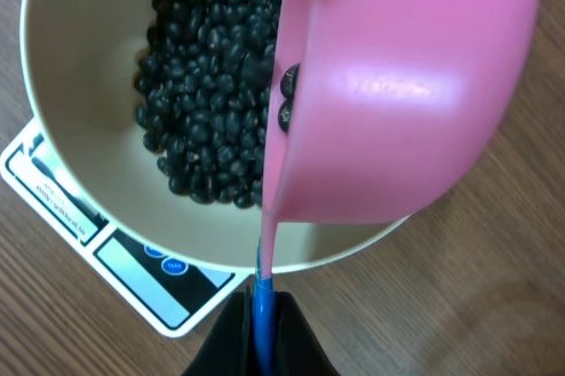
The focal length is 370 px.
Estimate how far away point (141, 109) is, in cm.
18.6
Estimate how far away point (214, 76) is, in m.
0.18
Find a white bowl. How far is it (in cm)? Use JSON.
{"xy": [87, 15], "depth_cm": 15.5}
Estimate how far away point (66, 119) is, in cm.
14.1
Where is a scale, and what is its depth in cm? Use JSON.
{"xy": [173, 290], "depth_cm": 21.7}
